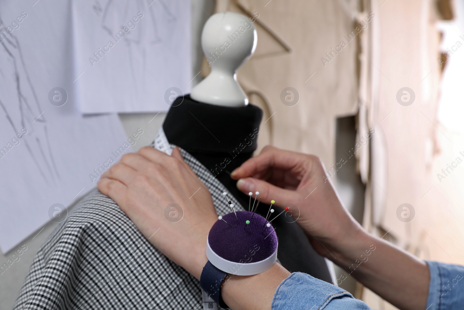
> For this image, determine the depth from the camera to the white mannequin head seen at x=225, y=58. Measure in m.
0.489 m
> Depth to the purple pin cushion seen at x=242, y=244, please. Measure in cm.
39.9 cm
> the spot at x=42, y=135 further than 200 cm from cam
no
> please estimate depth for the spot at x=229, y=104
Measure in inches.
20.0 in
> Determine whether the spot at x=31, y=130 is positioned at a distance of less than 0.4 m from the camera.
no
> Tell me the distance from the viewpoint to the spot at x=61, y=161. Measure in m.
0.696 m
